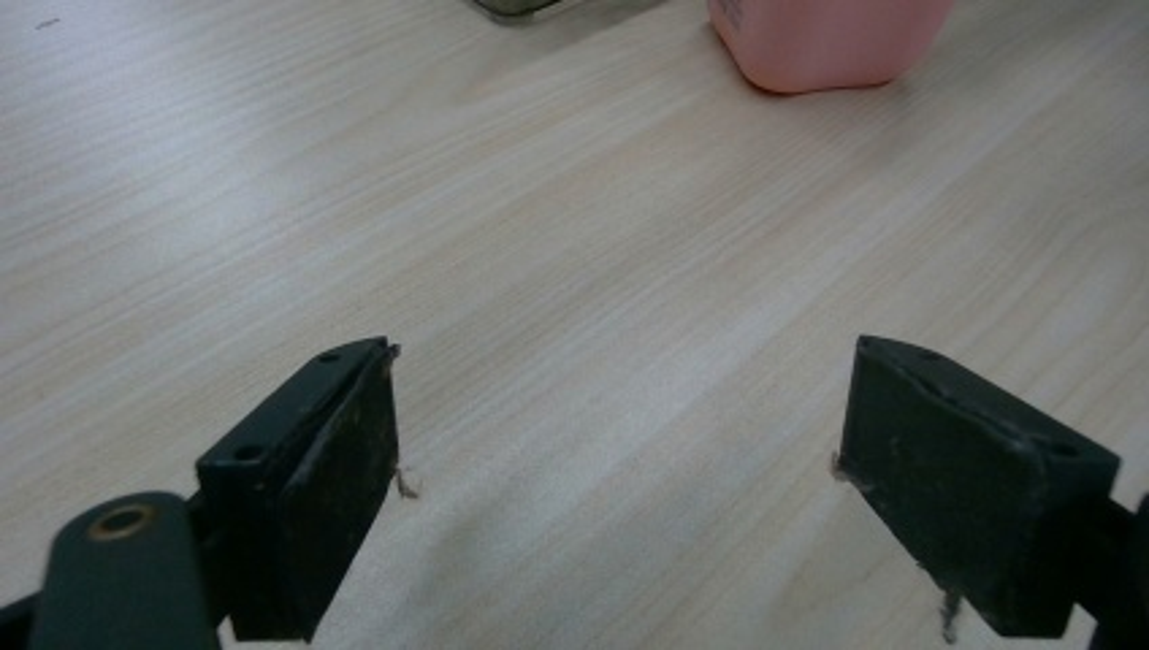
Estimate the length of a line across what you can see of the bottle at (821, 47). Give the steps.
Physical size ≈ 6.8 cm
Edges: (727, 47), (928, 47)
Size in the image = 928 − 727 = 201 px
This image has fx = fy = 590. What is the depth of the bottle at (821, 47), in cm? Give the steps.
Depth = focal length × physical size ÷ size in the image = 590 × 6.8 ÷ 201 = 20.0 cm
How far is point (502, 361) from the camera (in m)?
0.15
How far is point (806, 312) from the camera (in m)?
0.16
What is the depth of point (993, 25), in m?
0.26
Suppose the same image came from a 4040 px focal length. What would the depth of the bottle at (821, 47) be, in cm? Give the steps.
Depth = focal length × physical size ÷ size in the image = 4040 × 6.8 ÷ 201 = 136.7 cm
